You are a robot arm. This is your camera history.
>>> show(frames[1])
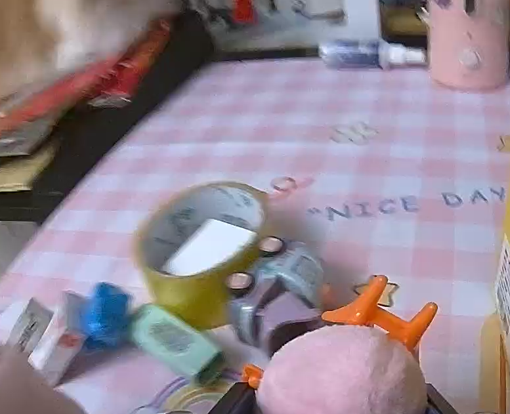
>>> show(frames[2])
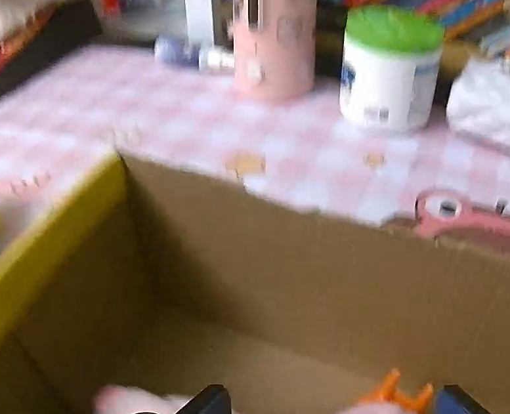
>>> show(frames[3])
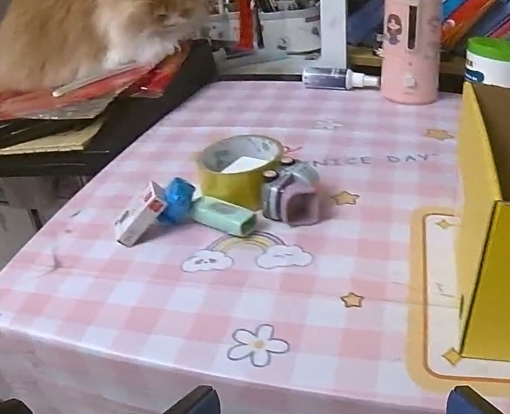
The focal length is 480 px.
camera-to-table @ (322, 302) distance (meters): 0.347
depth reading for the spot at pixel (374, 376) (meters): 0.284
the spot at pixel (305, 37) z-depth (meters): 0.930
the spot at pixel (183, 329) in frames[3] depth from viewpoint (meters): 0.338
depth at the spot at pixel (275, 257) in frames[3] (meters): 0.397
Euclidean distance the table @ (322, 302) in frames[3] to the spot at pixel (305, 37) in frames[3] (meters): 0.711
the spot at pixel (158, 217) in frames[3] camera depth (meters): 0.440
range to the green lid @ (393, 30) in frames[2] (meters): 0.416
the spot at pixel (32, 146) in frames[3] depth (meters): 0.660
